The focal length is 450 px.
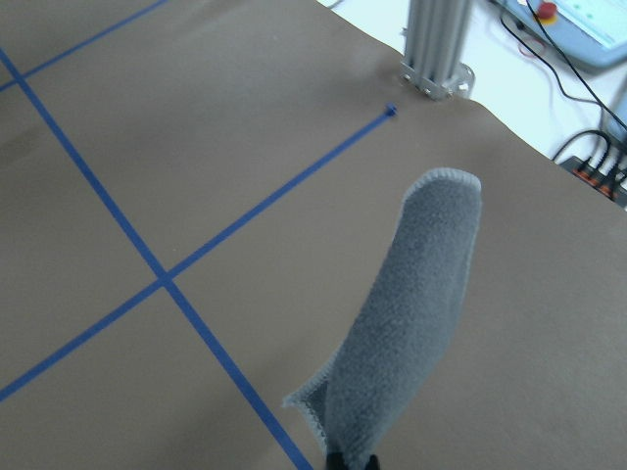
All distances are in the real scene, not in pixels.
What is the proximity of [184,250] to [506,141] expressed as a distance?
37.9 centimetres

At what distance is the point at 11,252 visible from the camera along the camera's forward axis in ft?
1.60

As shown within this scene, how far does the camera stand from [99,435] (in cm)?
38.9

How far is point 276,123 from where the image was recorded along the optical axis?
1.817 ft

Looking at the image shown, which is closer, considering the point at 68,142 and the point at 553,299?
the point at 553,299

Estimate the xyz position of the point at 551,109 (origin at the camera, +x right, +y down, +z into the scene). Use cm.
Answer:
(34.9, -18.4, 66.8)

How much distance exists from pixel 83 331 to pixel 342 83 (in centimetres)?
41.2

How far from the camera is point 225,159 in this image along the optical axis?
1.746ft

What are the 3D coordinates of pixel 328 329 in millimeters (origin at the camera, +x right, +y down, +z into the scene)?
(13, 90, 423)

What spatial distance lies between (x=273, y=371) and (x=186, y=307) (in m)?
0.11

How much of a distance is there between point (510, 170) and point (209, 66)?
0.41m

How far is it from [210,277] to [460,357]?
9.86 inches

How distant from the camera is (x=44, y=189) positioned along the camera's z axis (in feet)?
1.73

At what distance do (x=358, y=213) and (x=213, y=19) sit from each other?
1.297 ft

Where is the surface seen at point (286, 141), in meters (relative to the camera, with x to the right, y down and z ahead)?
(-0.034, -0.110, 0.539)

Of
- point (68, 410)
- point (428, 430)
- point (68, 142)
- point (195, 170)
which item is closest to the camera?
point (428, 430)

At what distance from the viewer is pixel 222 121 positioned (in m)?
0.56

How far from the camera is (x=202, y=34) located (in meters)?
0.65

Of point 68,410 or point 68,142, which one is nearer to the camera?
point 68,410

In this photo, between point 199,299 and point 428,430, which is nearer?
point 428,430

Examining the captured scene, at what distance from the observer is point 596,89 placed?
679mm

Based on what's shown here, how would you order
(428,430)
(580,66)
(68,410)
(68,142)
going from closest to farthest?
(428,430), (68,410), (68,142), (580,66)

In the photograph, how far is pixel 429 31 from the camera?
49.2 cm
